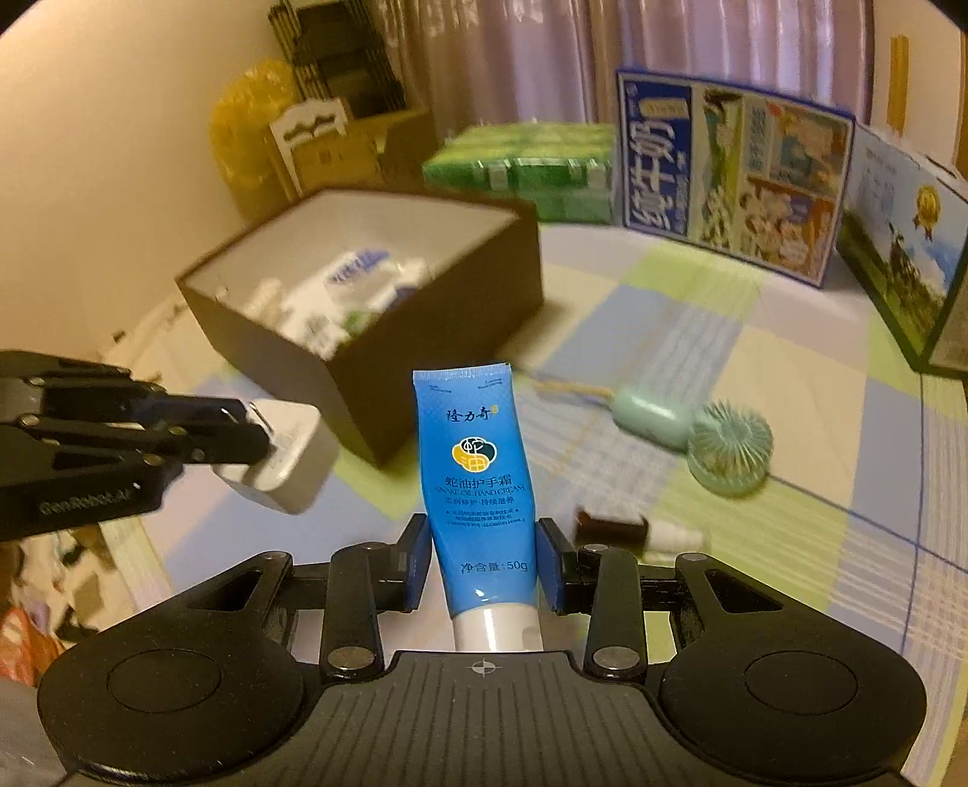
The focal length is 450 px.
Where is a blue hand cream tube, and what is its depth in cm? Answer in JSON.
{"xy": [475, 479], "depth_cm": 15.4}
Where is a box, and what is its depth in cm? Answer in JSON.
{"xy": [737, 171], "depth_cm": 40.1}
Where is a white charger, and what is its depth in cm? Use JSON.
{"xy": [290, 476], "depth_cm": 18.7}
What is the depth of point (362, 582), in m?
0.081
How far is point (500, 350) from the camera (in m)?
0.428
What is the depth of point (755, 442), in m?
0.275
